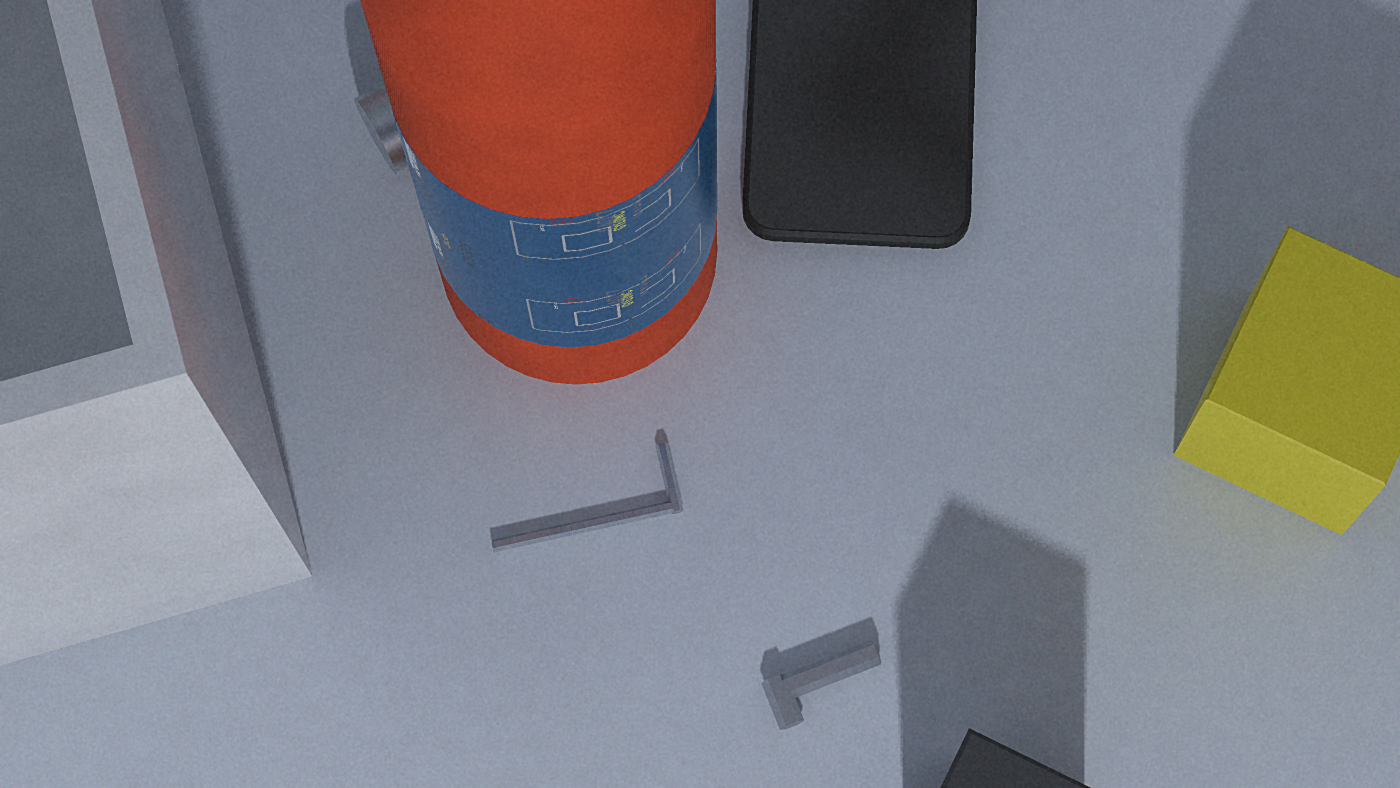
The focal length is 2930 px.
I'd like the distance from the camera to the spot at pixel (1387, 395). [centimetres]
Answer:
Approx. 84.9 centimetres.
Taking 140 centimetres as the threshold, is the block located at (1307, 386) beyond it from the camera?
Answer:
No.
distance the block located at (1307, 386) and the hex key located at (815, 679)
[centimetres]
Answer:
Approx. 17.0 centimetres.
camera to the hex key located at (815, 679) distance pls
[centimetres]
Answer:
Approx. 88.4 centimetres.
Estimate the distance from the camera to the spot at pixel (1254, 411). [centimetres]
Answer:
Approx. 84.8 centimetres.
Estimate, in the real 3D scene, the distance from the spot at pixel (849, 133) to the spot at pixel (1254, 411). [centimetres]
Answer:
Approx. 16.5 centimetres.
